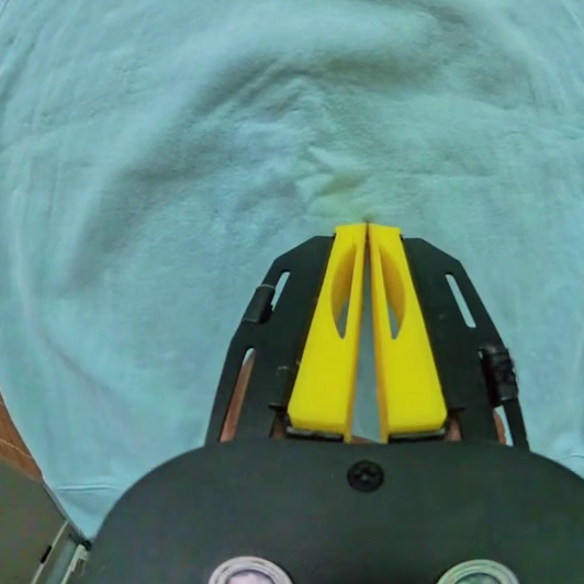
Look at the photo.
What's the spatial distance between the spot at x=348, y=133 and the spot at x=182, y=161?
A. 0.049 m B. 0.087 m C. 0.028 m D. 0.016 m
B. 0.087 m
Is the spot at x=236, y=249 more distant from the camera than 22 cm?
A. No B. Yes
A. No
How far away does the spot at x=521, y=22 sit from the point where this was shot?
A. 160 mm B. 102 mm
B. 102 mm
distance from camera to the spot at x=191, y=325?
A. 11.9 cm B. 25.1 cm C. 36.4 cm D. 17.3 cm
D. 17.3 cm
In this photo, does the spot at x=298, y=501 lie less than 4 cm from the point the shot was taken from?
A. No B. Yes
A. No
